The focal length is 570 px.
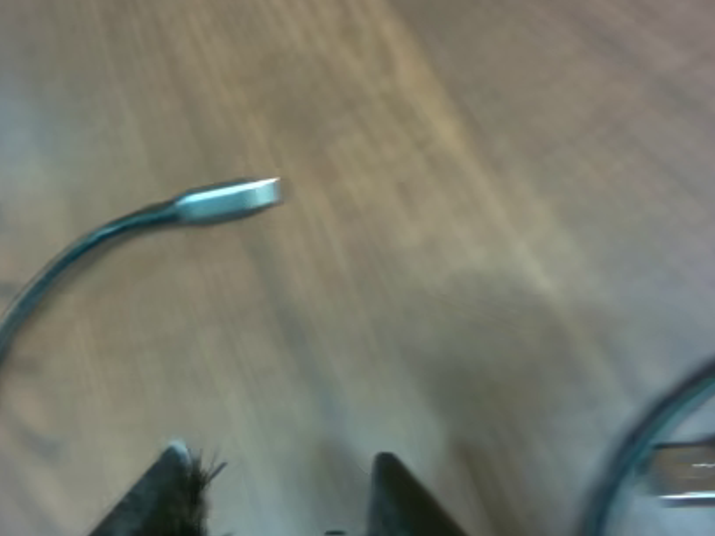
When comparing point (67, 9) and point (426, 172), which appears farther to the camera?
point (67, 9)

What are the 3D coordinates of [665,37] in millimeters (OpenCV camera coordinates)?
(82, -62, 163)

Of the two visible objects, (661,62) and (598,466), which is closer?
(598,466)

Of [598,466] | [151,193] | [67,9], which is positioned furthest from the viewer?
[67,9]

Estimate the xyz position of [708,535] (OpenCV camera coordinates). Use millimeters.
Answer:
(74, 57, 130)

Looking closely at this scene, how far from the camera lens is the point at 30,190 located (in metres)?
0.20

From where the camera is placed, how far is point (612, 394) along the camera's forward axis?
142 mm

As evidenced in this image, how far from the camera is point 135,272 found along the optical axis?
182 millimetres

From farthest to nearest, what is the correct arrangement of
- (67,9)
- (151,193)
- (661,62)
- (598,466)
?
(67,9)
(151,193)
(661,62)
(598,466)

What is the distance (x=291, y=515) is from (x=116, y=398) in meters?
0.07

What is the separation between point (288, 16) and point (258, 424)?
0.14 meters

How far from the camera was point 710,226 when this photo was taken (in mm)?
147

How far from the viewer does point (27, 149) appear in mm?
209

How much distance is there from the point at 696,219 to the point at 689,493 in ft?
0.21

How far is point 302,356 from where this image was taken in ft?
0.53

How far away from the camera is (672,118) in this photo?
0.514 ft

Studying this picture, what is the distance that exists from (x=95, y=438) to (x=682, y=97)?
0.19 metres

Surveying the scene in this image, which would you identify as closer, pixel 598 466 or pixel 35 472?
pixel 598 466

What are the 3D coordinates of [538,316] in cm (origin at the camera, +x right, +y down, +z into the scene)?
(4.5, 1.2, 15.0)

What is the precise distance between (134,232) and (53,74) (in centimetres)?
8.6

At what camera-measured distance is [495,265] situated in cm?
15.6

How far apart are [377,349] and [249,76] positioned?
10.4cm

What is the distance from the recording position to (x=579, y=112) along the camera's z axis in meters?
0.16
